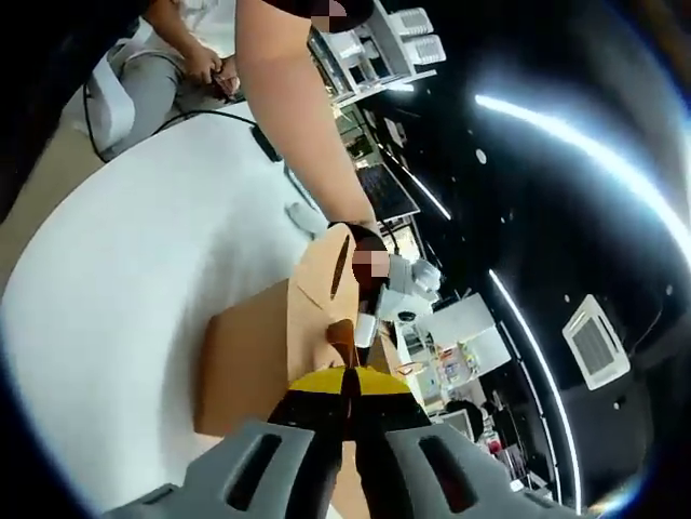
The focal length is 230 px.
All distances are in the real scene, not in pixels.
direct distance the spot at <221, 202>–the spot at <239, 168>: 0.3 feet
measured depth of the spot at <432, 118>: 10.6 feet
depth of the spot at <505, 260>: 10.4 feet
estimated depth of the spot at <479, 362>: 10.4 feet
